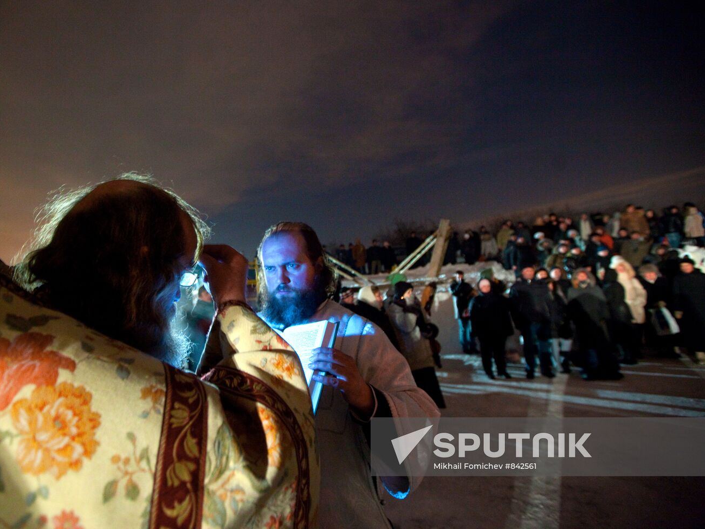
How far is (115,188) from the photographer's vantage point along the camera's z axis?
990mm

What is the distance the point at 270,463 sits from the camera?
0.77 meters

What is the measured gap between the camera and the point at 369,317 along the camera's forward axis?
14.7ft

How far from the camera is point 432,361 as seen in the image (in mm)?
5288

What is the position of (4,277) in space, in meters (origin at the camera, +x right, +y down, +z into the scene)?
(-0.60, 0.02, 0.65)

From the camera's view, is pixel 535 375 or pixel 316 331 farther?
pixel 535 375

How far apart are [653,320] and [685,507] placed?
632 centimetres

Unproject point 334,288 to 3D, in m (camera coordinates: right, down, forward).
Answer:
(-0.11, 0.15, 2.34)

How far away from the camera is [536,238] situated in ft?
43.0

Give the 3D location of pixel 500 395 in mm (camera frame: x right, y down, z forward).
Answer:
(2393, 2127, 6385)

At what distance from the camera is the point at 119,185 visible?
1.00 meters

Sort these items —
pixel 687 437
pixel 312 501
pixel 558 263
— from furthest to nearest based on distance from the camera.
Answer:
pixel 558 263 > pixel 687 437 > pixel 312 501

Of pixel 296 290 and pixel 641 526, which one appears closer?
pixel 296 290

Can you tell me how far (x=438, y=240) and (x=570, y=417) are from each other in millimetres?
8654

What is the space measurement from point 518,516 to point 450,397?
3.56 meters

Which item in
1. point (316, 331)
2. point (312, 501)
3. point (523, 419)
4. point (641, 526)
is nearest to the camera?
point (312, 501)

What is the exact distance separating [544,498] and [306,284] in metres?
2.85

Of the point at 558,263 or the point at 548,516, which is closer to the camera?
the point at 548,516

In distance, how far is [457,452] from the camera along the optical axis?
14.2 ft

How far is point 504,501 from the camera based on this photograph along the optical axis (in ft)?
10.8

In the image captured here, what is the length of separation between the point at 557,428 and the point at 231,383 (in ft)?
16.3

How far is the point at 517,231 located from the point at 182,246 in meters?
13.8

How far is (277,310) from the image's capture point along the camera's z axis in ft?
6.71
